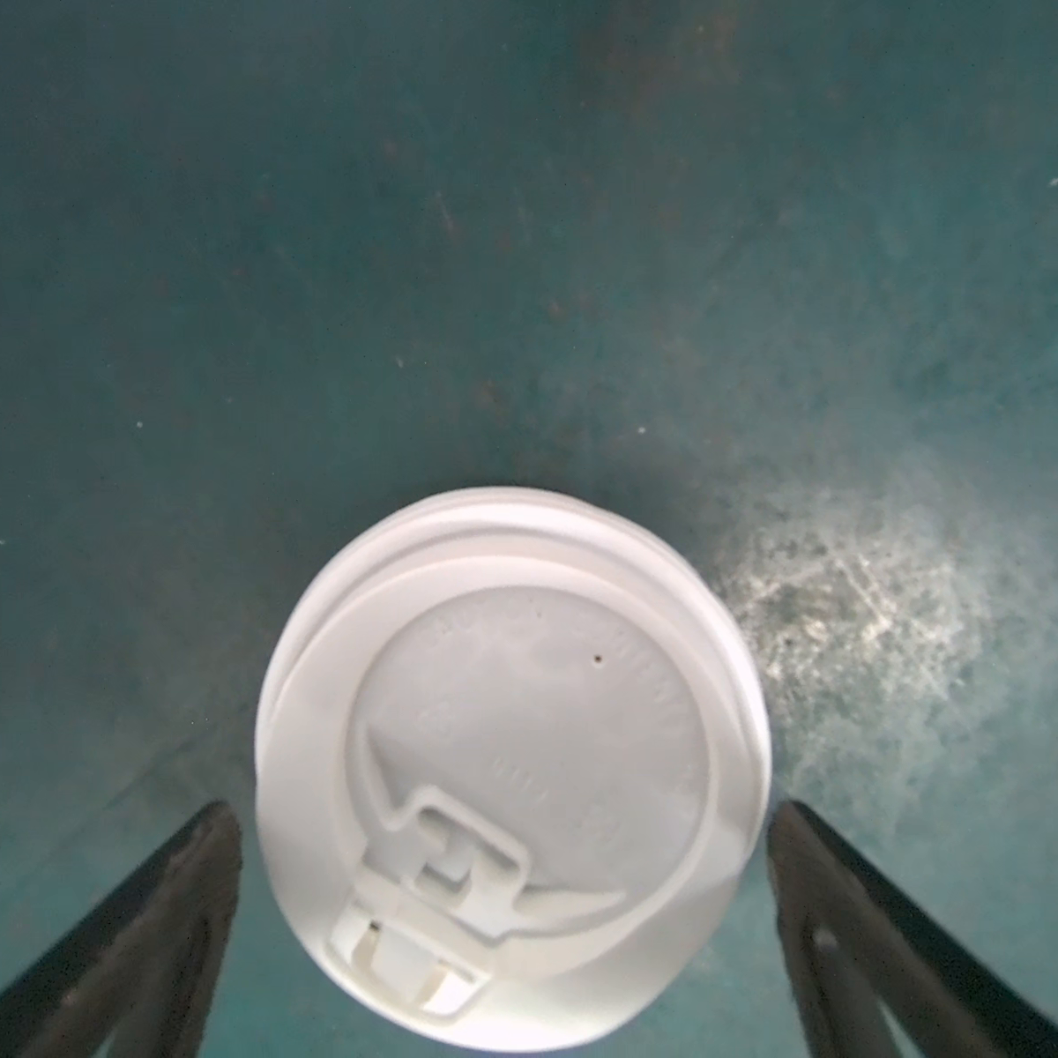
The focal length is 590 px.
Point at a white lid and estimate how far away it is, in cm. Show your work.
Position in the image: (512, 721)
Endpoints: (270, 668), (741, 870)
Size in the image = √((741 − 270)² + (870 − 668)²) = 512 px
Actual size ≈ 7.8 cm
Distance from the camera = focal length × actual size ÷ size in the image = 590 × 7.8 ÷ 512 = 9.0 cm
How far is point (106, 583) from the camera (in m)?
0.111
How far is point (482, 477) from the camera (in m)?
0.103
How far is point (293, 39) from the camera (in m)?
0.093
